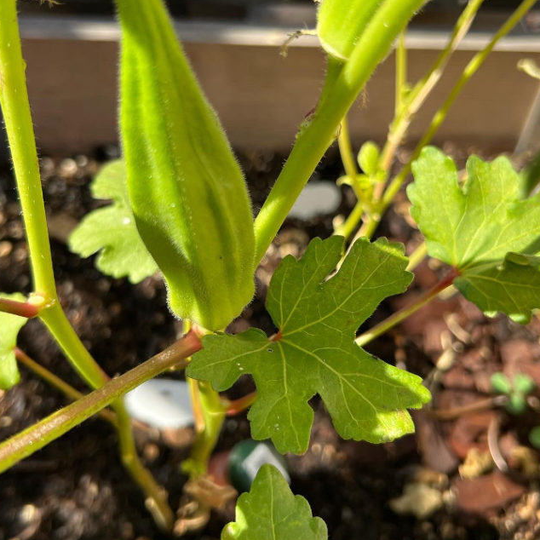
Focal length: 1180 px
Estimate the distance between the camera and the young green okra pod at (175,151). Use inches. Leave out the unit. 11
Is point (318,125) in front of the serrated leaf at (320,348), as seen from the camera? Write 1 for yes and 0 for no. 1
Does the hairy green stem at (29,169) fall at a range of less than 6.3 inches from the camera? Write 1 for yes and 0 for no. 0
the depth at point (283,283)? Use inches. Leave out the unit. 13
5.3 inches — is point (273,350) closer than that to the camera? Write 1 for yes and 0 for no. 0
